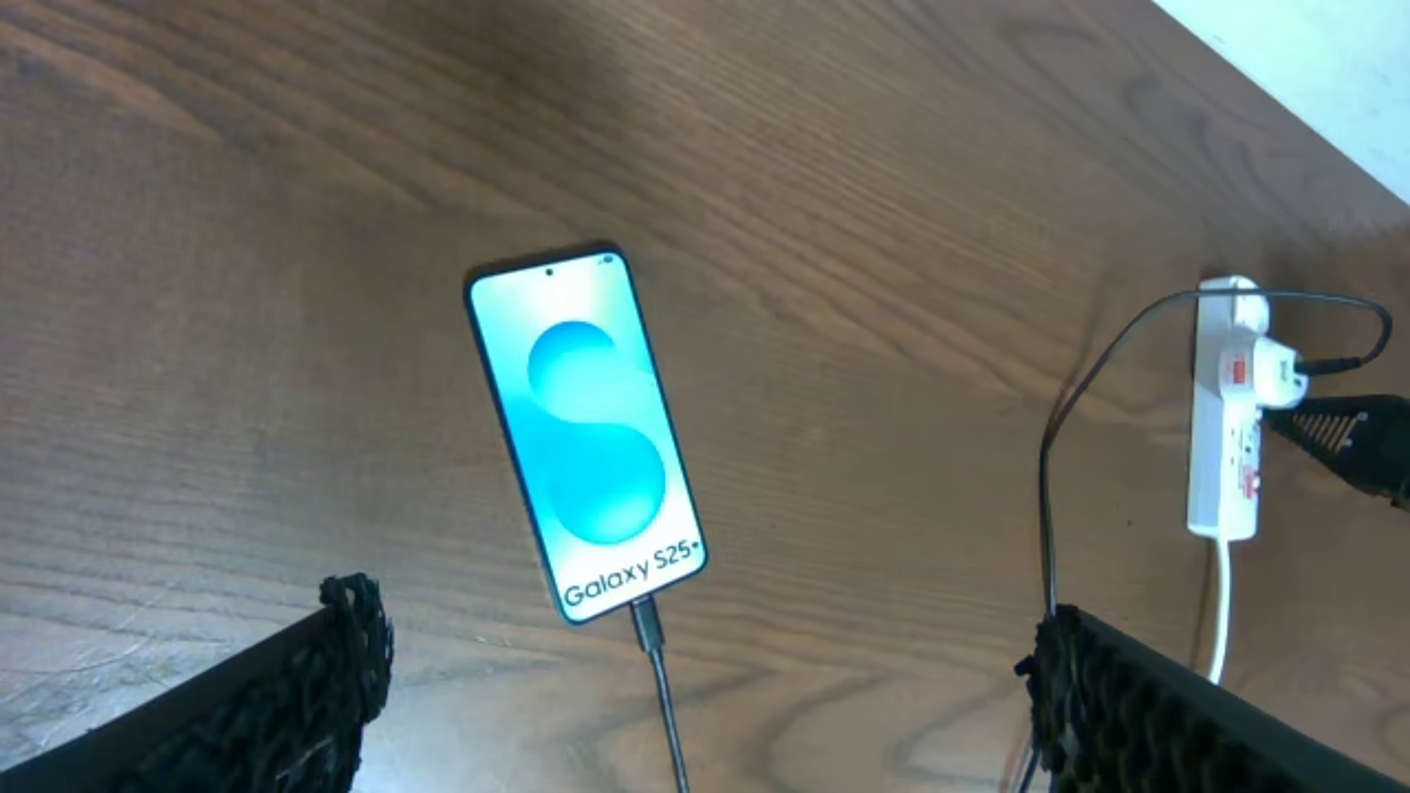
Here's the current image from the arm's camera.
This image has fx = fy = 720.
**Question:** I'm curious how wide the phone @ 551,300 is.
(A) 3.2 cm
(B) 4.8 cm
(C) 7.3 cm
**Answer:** C

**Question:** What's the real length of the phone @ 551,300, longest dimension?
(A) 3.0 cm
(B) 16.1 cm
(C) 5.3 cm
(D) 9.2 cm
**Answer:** B

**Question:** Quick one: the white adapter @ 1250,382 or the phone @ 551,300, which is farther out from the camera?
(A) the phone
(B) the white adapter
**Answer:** B

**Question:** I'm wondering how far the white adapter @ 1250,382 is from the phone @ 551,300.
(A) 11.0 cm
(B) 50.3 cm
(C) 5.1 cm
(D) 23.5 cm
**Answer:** B

